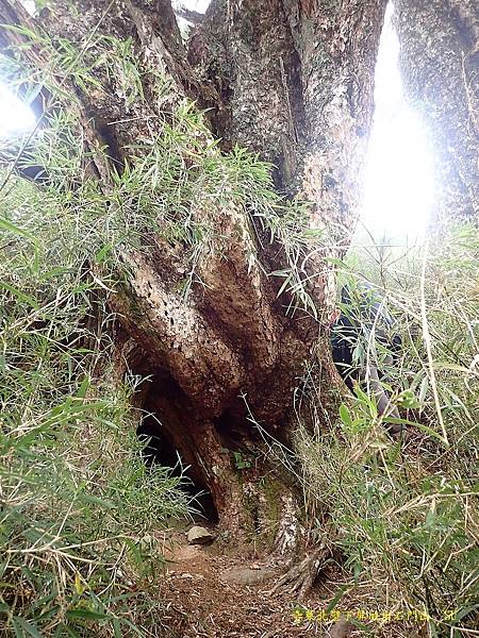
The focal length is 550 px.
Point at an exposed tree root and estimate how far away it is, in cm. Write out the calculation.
Pixel: (303, 573)
Endpoints: (271, 593), (328, 547)
Span in pixels = √((328 − 271)² + (593 − 547)²) = 73 px
True span ≈ 48.7 cm
Distance from the camera = focal length × true span / span in pixels = 550 × 48.7 / 73 = 366.9 cm
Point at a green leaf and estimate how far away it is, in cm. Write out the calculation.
Pixel: (85, 615)
Endpoints: (66, 614), (109, 617)
Span in pixels = √((109 − 66)² + (617 − 614)²) = 43 px
True span ≈ 14.6 cm
Distance from the camera = focal length × true span / span in pixels = 550 × 14.6 / 43 = 186.7 cm
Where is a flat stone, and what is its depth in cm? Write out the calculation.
Pixel: (247, 575)
Endpoints: (219, 576), (275, 572)
Span in pixels = √((275 − 219)² + (576 − 572)²) = 56 px
True span ≈ 37.8 cm
Distance from the camera = focal length × true span / span in pixels = 550 × 37.8 / 56 = 371.2 cm
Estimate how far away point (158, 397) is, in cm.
476.1
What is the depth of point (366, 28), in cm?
420.2
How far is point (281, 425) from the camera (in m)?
4.562
